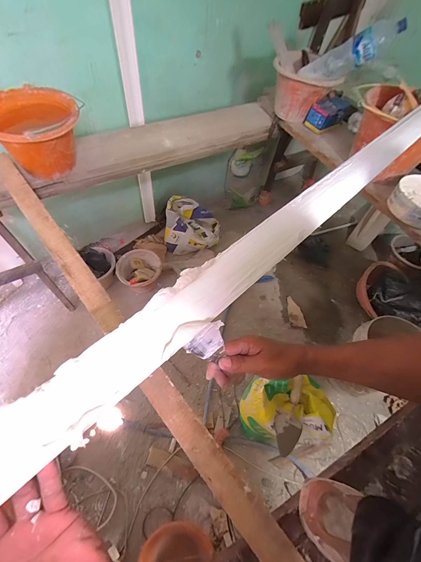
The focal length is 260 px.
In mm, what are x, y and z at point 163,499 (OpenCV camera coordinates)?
(-190, 871, 969)

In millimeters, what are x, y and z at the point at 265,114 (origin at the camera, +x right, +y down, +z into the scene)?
(242, -740, 1197)

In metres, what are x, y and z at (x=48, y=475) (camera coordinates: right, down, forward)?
(-0.154, 0.185, 0.227)

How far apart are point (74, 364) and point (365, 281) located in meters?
1.737

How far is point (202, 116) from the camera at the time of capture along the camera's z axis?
114.5 cm

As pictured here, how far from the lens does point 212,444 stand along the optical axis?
42.8cm

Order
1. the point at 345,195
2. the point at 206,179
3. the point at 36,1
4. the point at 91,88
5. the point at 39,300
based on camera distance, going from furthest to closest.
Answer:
1. the point at 206,179
2. the point at 39,300
3. the point at 91,88
4. the point at 36,1
5. the point at 345,195

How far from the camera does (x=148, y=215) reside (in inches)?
66.73

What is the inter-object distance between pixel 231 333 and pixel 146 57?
1.424 meters

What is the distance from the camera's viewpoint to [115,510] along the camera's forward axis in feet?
3.096

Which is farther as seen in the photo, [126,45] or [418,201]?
[126,45]

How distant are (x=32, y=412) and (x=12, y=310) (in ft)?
4.759

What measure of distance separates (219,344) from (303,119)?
44.13 inches

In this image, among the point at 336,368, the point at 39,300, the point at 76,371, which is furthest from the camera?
the point at 39,300

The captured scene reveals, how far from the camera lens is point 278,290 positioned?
63.86 inches

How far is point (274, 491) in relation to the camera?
1030 mm

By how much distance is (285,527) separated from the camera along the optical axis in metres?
0.427

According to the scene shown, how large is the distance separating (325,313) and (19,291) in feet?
5.860

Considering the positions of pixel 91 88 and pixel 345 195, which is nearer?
pixel 345 195

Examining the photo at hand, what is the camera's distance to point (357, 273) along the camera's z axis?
5.681 feet

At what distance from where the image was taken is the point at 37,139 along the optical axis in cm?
65.0

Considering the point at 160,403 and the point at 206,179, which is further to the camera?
the point at 206,179

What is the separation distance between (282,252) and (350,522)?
42.5 cm
